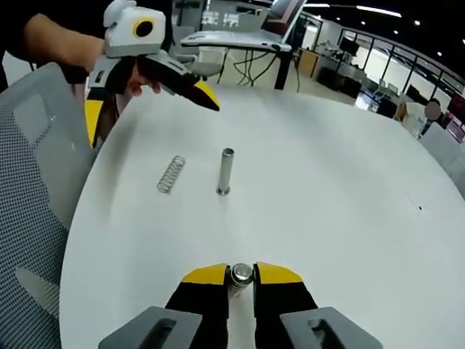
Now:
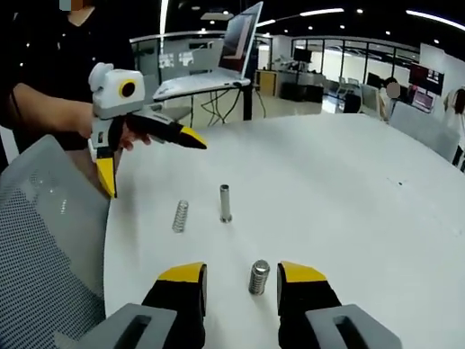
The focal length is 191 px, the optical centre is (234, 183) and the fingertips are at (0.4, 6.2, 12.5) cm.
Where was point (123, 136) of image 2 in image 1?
[132, 79]
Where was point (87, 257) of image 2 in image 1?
[68, 193]
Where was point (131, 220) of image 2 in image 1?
[116, 167]
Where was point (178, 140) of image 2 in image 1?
[189, 95]
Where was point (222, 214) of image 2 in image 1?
[219, 184]
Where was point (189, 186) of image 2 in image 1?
[192, 143]
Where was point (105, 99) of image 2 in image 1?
[116, 36]
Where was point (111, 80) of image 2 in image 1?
[126, 17]
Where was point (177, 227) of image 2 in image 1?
[164, 186]
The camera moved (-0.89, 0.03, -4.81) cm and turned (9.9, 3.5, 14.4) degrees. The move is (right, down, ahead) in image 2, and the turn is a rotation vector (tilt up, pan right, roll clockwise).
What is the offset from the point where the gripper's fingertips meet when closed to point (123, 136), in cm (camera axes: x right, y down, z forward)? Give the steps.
In image 1: (132, 79)
Lens distortion: too large to triangulate
Depth by eye ≈ 24.4 cm
Right of the camera ≈ -16.6 cm
Down from the camera ≈ -7.0 cm
Offset = (right, down, depth) − fingertips = (-16.6, -7.0, 24.4) − (0.4, 6.2, 12.5) = (-17.0, -13.2, 11.9) cm
If I closed now, would that point be between the fingertips? no
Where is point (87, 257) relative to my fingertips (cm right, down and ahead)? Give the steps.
In image 1: (68, 193)
Lens distortion: too large to triangulate
Depth by eye ≈ 19.0 cm
Right of the camera ≈ -20.3 cm
Down from the camera ≈ 10.3 cm
Offset = (right, down, depth) − fingertips = (-20.3, 10.3, 19.0) − (0.4, 6.2, 12.5) = (-20.7, 4.1, 6.5) cm
If I closed now, would that point be between the fingertips? no
